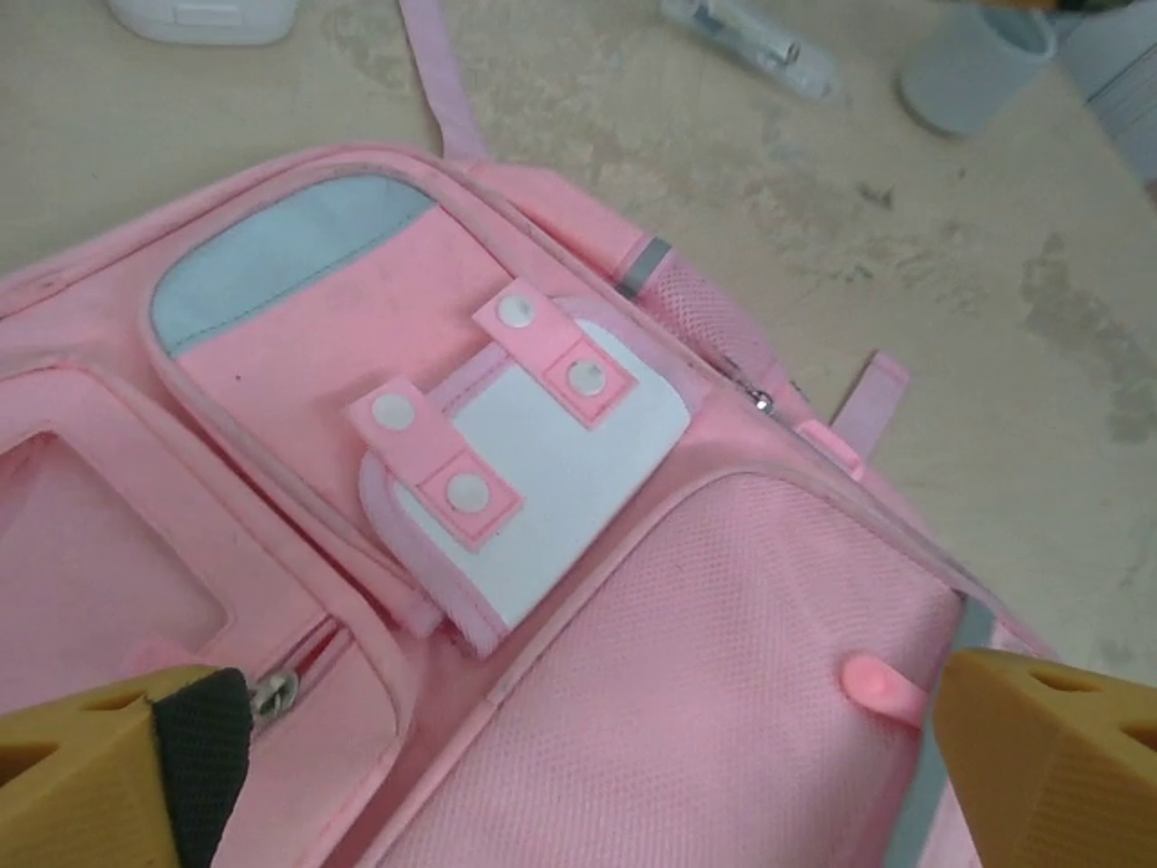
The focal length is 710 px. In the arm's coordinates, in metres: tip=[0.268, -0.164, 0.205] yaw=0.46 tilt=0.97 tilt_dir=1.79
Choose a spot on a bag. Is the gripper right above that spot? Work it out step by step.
Bag: at (380, 429)
Spot straight below the gripper: (445, 735)
Offset right in the image ≈ -0.027 m
Offset up in the image ≈ 0.081 m
Image right, in the arm's axes = (cos(yaw), sin(yaw)) = (cos(0.46), sin(0.46)) = (0.896, 0.444)
Image up, in the arm's axes = (-sin(yaw), cos(yaw)) = (-0.444, 0.896)
Move = offset right · image right + offset up · image up = -0.027 · (0.896, 0.444) + 0.081 · (-0.444, 0.896) = (-0.060, 0.061) m
Target = tip + move = (0.268, -0.164) + (-0.060, 0.061) = (0.208, -0.103) m
Distance to move = √((-0.060)² + 0.061²) = 0.086 m
Lined up (within 0.02 m)? 0.086 ≥ 0.02, so no
